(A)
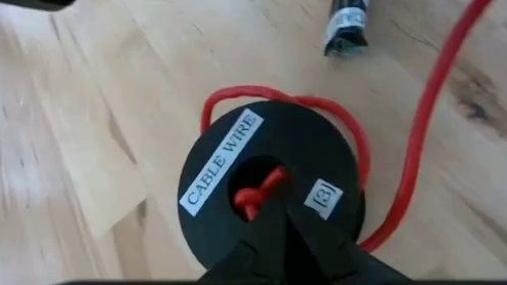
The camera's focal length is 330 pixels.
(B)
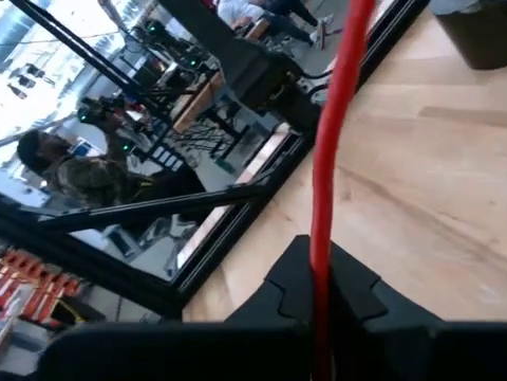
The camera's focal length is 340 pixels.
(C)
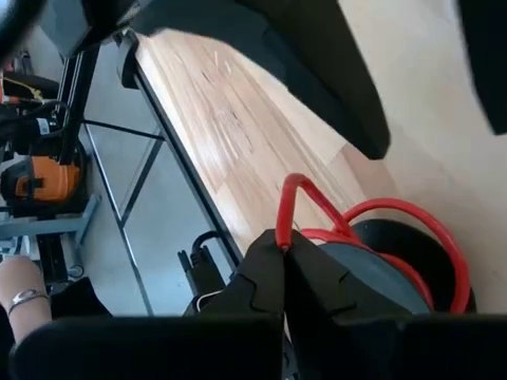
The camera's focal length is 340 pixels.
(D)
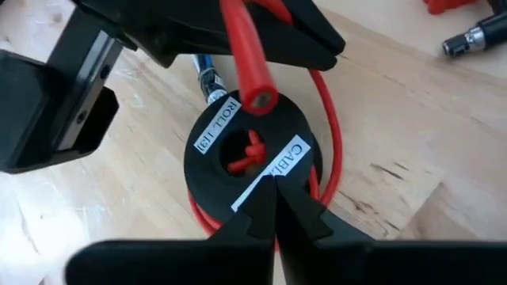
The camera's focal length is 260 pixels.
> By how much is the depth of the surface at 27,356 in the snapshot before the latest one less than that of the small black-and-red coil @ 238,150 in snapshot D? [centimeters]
10.0 cm
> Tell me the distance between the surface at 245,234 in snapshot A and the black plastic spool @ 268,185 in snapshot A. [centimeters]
3.9 cm
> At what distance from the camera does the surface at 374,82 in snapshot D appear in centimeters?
14.4 cm
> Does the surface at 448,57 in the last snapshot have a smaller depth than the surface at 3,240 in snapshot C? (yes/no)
yes
